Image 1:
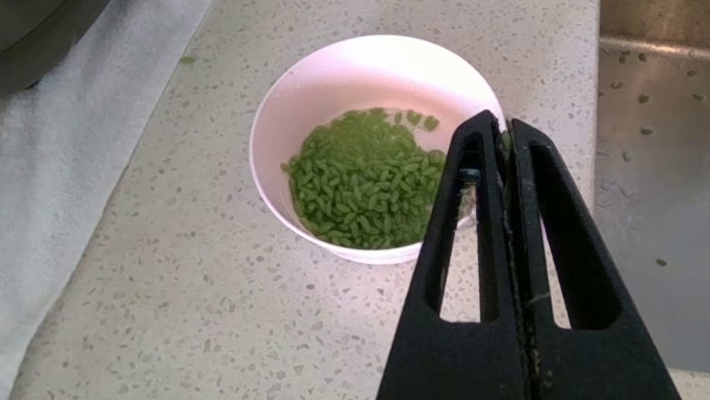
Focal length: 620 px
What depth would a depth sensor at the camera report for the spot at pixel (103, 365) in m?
Roughly 0.298 m from the viewpoint.
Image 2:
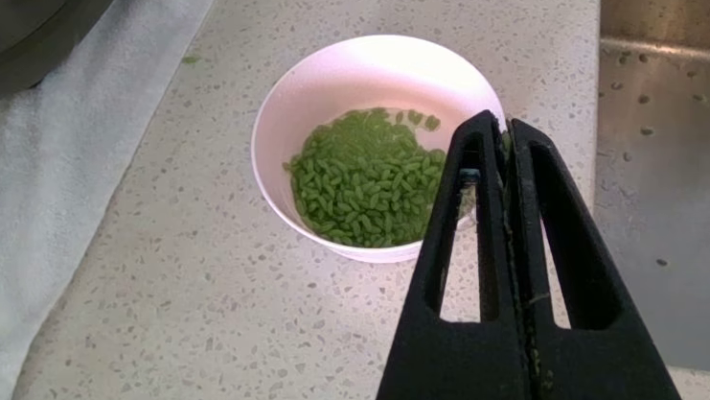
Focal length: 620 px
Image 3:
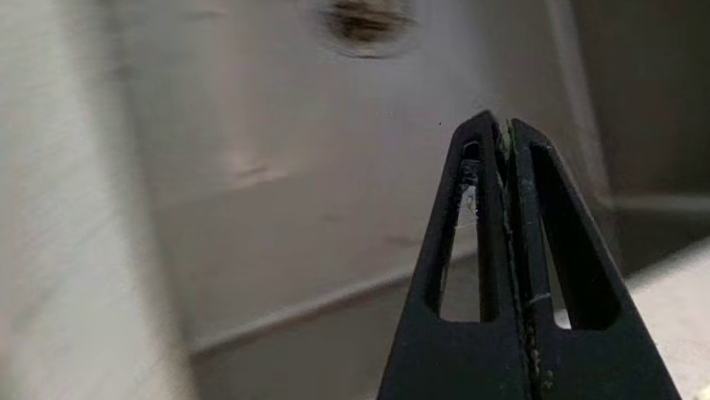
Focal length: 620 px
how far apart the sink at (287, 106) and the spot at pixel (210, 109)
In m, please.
roughly 0.062 m
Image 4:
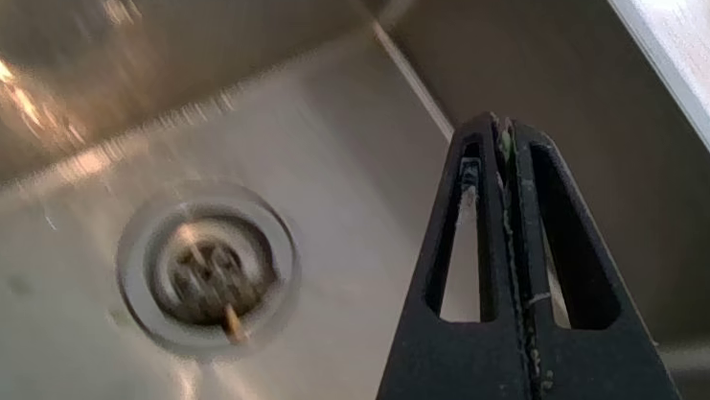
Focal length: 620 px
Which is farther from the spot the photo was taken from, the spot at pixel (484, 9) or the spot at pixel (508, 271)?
The spot at pixel (484, 9) is the farther one.
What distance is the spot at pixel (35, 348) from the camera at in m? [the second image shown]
The camera is 0.306 m from the spot at pixel (35, 348).
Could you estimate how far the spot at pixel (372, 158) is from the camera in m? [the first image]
The depth is 0.315 m.
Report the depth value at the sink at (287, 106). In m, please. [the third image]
About 0.526 m from the camera.
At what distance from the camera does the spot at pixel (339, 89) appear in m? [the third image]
The camera is 0.543 m from the spot at pixel (339, 89).
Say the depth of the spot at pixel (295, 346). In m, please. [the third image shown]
The depth is 0.470 m.
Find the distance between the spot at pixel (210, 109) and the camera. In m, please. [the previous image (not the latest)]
Its depth is about 0.504 m.
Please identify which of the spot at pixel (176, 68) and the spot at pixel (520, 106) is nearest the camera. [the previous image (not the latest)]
Pretty sure it's the spot at pixel (176, 68).
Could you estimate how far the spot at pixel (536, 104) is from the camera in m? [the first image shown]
About 0.322 m from the camera.
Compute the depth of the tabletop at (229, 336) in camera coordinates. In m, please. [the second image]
About 0.297 m from the camera.
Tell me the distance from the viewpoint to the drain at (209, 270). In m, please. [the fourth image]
Somewhere near 0.410 m.
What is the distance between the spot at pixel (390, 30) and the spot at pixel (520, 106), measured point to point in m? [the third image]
That's roughly 0.155 m.
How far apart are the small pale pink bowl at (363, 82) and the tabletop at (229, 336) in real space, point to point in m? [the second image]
Approximately 0.137 m.
